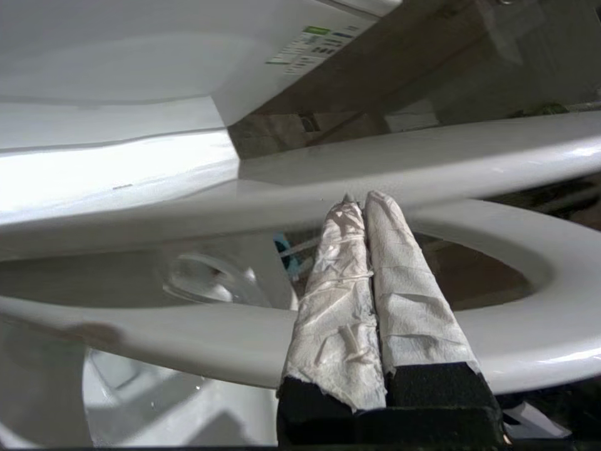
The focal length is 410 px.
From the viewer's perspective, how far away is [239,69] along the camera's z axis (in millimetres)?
428

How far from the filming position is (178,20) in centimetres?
30.5

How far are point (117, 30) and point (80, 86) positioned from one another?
0.249 ft

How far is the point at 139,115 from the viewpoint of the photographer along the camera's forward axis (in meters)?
0.439

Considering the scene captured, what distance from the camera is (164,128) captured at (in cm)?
50.0

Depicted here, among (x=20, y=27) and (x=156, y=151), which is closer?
(x=20, y=27)

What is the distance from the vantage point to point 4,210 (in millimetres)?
375

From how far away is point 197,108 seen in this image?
48.5 cm

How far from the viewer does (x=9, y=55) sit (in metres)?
0.273

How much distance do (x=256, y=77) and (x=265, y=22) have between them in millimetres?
111

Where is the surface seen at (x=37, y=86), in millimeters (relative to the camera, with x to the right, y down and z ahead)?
(-196, -104, 317)

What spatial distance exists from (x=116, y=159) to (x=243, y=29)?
0.215m

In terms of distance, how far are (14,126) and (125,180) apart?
0.127m

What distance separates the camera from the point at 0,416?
1.117 feet

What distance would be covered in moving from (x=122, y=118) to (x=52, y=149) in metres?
0.074

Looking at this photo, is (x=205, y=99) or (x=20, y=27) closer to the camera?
(x=20, y=27)

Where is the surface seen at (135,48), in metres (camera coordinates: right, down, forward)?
(-0.124, -0.134, 0.317)

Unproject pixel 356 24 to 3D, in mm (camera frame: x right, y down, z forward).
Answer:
(61, -216, 437)

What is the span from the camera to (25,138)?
1.255 feet

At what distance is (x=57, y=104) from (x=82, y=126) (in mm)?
54

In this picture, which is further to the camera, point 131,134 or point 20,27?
point 131,134
